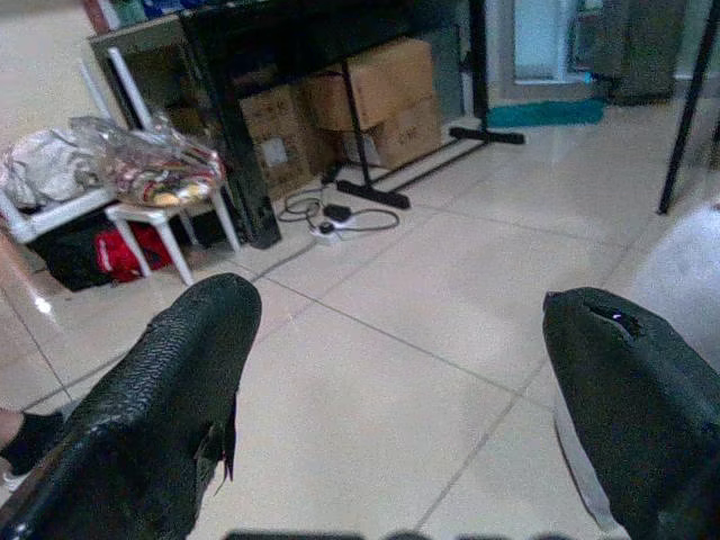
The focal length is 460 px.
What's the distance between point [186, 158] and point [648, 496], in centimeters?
131.0

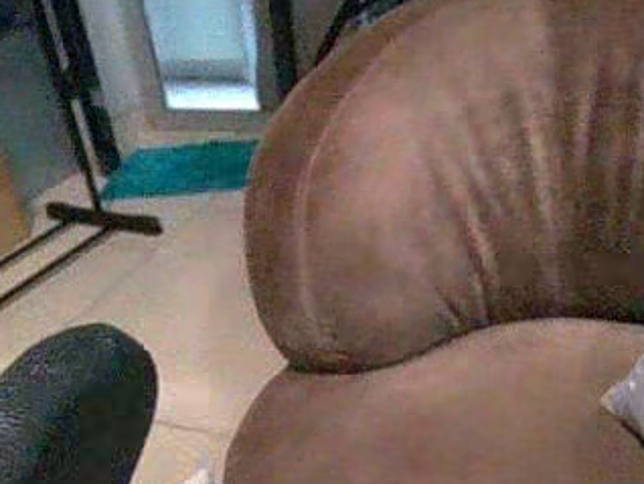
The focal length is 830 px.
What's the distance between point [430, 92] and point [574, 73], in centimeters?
14.0

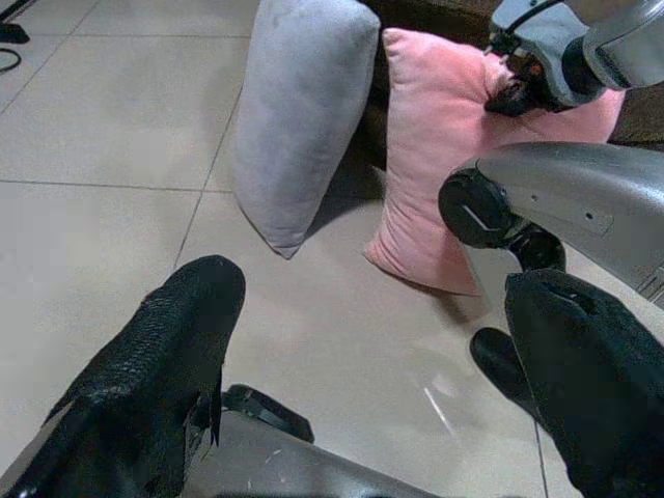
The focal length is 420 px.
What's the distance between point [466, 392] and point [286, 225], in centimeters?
38.4

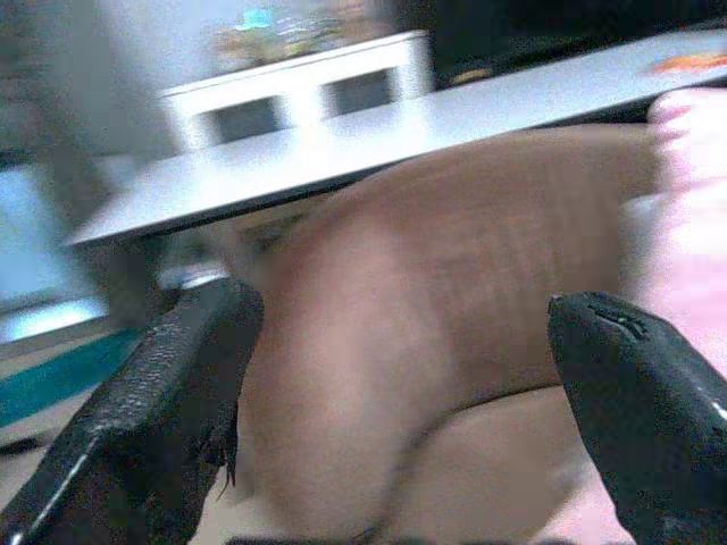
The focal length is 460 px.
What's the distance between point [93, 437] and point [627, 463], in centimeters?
7.8

